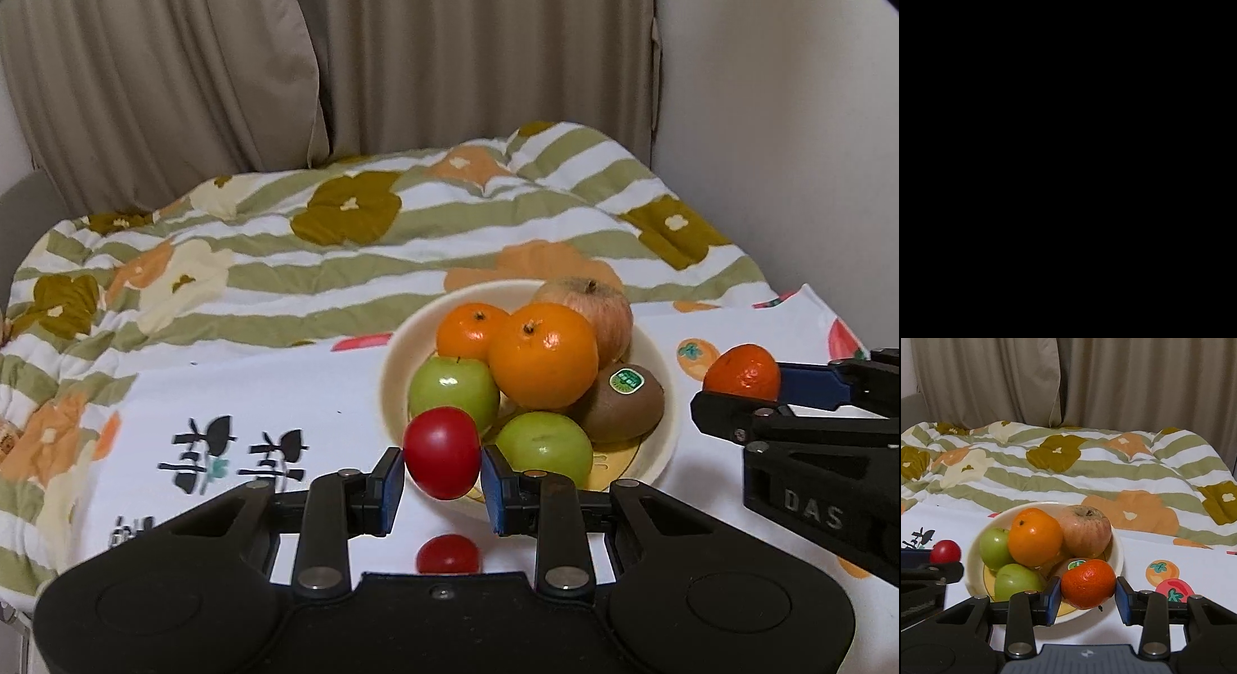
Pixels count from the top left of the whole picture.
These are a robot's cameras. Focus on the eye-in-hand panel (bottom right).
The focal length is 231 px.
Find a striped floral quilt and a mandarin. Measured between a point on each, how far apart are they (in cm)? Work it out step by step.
Striped floral quilt: pixel (1052, 461), depth ≈ 88.4 cm
Mandarin: pixel (1088, 583), depth ≈ 12.8 cm
Offset in the image plane ≈ 32.2 cm
Depth offset = 88.4 − 12.8 = 75.6 cm
Distance = √(offset in the image plane² + depth offset²) = √(32.2² + 75.6²) = 82.2 cm
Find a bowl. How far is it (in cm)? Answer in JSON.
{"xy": [1115, 538], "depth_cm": 28.9}
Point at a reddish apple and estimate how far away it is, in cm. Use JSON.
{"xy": [1086, 529], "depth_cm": 25.8}
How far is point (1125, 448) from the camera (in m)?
0.97
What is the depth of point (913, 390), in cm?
111.2
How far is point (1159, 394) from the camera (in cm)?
105.4
